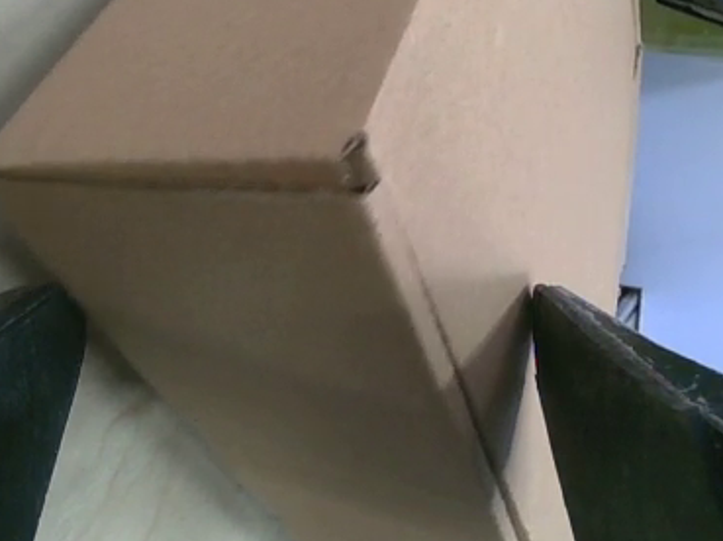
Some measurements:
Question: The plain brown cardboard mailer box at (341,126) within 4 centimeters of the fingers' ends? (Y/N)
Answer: N.

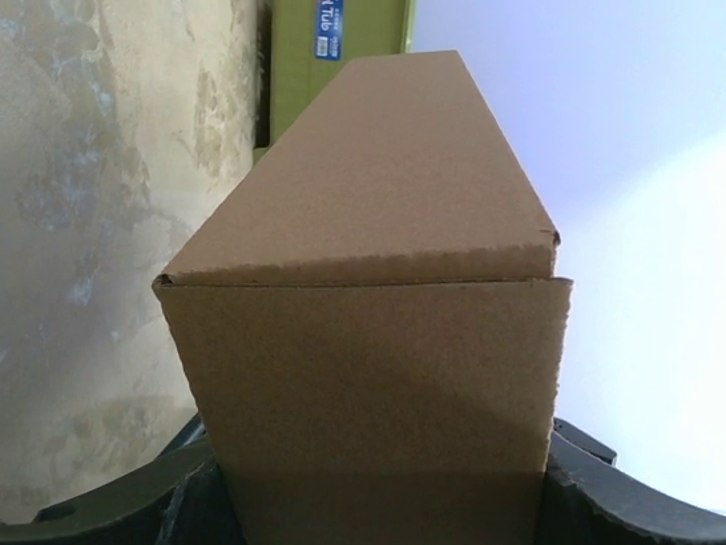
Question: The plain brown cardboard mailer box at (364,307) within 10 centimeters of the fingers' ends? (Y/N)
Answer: Y.

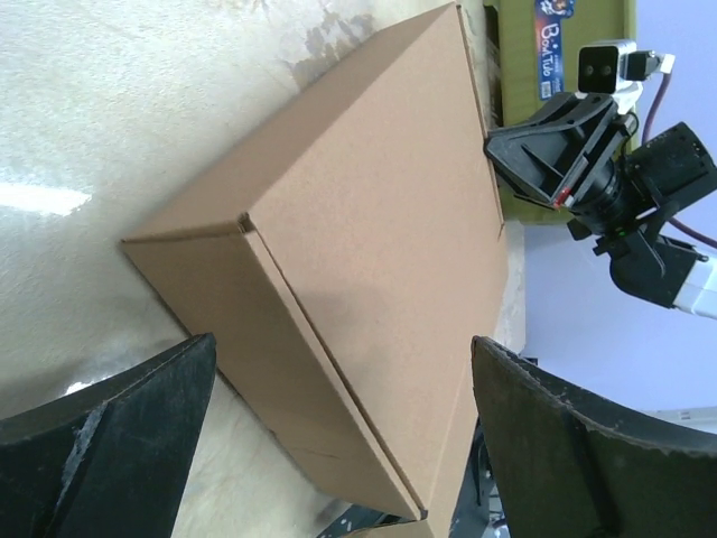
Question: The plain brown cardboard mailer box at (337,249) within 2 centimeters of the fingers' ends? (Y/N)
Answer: N.

